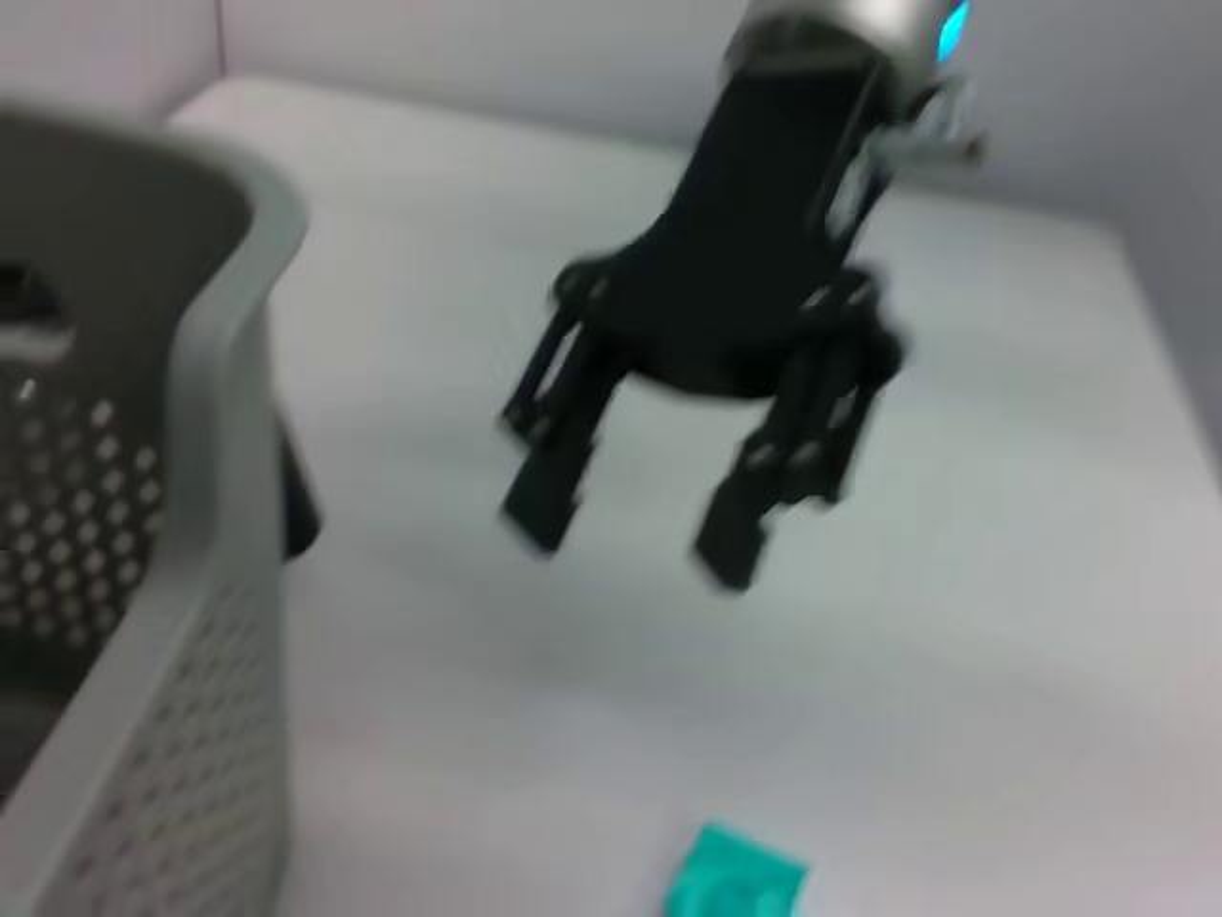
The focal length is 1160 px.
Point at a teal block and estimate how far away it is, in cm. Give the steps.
Location: (737, 879)
Endpoints: (678, 870), (808, 870)
Size in pixels = 808 - 678 = 130 px
Actual size ≈ 3.6 cm
Depth = focal length * actual size / size in pixels = 1160 * 3.6 / 130 = 32.1 cm
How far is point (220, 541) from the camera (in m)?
0.193
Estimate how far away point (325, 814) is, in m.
0.335
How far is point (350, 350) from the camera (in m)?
0.530
